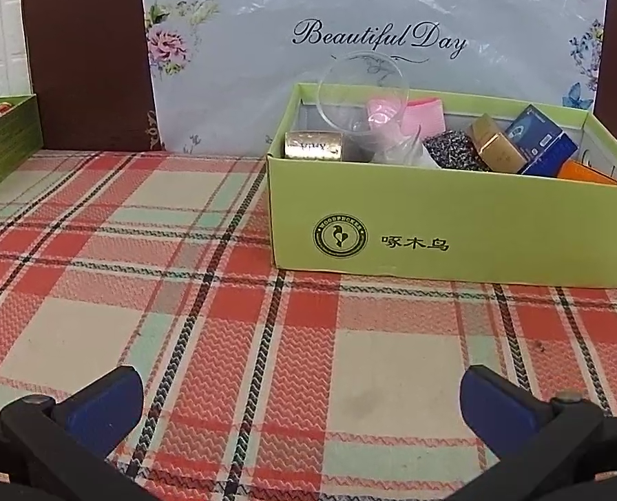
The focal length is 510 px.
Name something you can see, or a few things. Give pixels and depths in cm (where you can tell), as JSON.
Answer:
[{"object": "clear glass bowl", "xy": [363, 98]}, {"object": "blue box", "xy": [538, 137], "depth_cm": 35.4}, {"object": "light green box", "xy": [458, 230], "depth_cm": 32.9}, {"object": "gold box", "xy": [498, 141], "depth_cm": 34.2}, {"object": "flowered sheet", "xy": [377, 33], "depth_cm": 47.1}]

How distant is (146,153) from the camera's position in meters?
0.547

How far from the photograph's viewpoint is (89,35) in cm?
49.8

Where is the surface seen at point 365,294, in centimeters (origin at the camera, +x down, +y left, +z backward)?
(3.0, -3.8, -34.3)

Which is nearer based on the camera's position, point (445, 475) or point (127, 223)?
point (445, 475)

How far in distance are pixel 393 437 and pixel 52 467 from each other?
207 millimetres

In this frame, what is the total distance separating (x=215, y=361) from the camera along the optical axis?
0.292 m

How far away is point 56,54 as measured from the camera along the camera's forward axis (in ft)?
1.690

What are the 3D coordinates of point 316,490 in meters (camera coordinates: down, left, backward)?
(0.112, -0.004, -0.221)

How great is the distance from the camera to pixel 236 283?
353 millimetres

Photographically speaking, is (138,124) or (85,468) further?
(138,124)

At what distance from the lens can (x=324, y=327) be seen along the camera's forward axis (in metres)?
0.318

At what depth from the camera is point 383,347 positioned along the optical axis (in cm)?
30.3

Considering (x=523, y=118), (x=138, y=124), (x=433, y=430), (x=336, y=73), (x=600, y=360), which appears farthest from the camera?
(x=138, y=124)

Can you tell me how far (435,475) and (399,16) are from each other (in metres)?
0.412

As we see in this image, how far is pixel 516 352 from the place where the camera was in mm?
295

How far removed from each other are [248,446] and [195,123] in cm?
39.4

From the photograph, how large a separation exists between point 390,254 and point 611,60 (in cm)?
35.6
